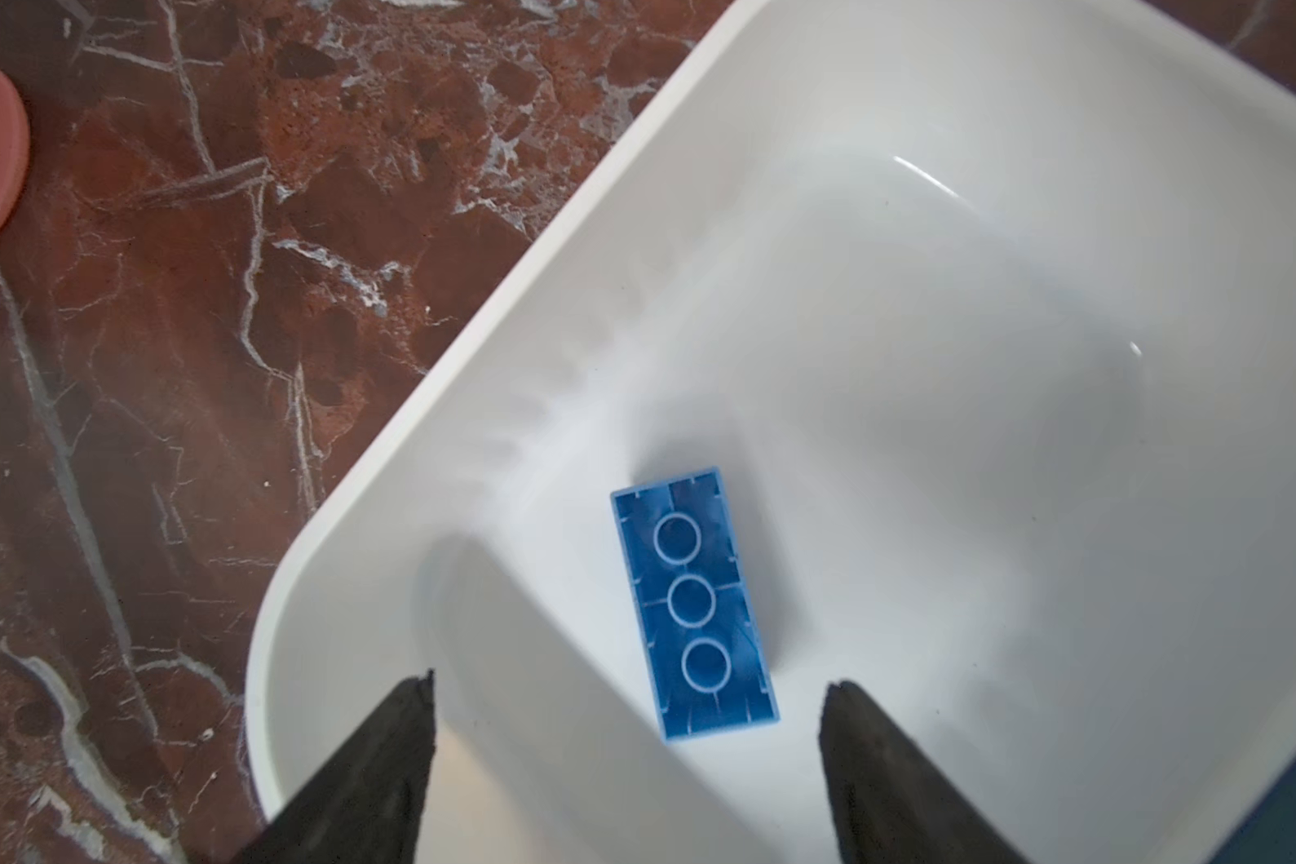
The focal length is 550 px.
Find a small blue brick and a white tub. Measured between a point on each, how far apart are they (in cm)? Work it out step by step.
Small blue brick: at (675, 524), depth ≈ 15.5 cm
White tub: at (969, 266), depth ≈ 16.9 cm
Offset across the image ≈ 11.6 cm
Depth offset = 16.9 - 15.5 = 1.4 cm
Distance = √(offset across the image² + depth offset²) = √(11.6² + 1.4²) = 11.7 cm
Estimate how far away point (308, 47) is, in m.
0.221
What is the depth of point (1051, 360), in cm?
16.3
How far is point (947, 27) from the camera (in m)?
0.145
